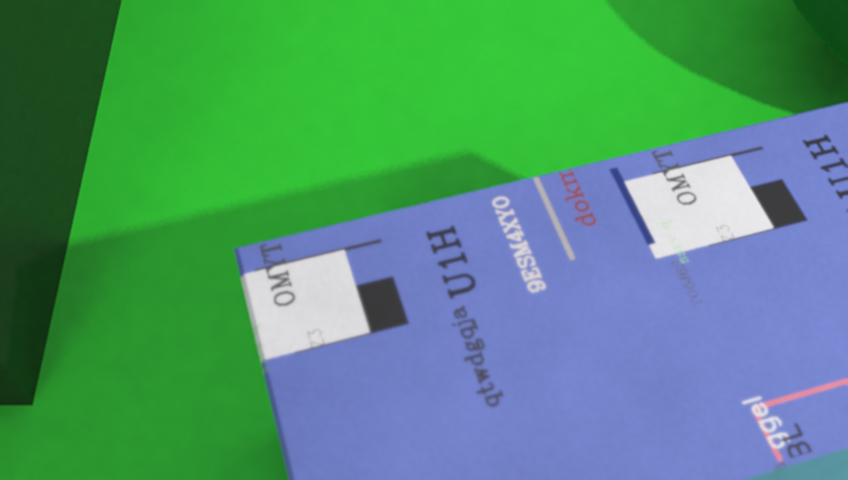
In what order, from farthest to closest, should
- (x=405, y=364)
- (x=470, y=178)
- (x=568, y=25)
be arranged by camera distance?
(x=568, y=25) → (x=470, y=178) → (x=405, y=364)

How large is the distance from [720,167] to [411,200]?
4.17 inches

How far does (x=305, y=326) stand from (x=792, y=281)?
0.082 metres

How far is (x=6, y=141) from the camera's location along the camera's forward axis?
0.225 metres

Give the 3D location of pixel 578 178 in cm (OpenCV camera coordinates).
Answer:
(2.8, -1.1, 18.5)

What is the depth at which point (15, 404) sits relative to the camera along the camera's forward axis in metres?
0.240

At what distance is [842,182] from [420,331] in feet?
0.271

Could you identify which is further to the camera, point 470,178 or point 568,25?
point 568,25

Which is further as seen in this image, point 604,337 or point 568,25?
point 568,25

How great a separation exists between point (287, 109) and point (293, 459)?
0.513 feet

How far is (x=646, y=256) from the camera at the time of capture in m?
0.175

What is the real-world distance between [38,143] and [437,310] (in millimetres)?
126

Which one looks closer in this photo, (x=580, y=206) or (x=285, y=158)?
(x=580, y=206)

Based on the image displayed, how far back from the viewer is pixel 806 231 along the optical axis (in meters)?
0.179

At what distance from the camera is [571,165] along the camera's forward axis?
0.283 m

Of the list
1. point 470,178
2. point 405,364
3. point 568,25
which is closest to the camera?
point 405,364

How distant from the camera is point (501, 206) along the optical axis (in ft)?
0.594

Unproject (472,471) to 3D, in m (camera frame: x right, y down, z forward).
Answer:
(0.007, 0.035, 0.154)

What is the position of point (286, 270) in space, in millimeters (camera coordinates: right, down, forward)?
(-23, 5, 173)

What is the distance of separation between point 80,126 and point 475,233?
145mm

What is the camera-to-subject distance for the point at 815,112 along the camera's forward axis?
7.64 inches

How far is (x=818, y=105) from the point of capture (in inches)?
11.66

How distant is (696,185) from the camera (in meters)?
0.184
